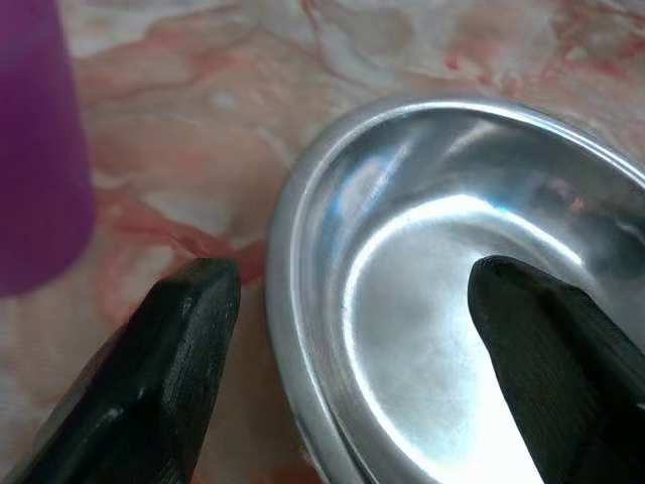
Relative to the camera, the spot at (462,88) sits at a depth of 10.2 in.
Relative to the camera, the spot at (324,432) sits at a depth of 3.4 in.
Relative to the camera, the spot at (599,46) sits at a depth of 13.6 in.
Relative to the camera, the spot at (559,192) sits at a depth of 6.9 in.
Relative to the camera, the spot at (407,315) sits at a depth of 6.2 in.
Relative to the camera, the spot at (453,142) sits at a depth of 6.4 in.
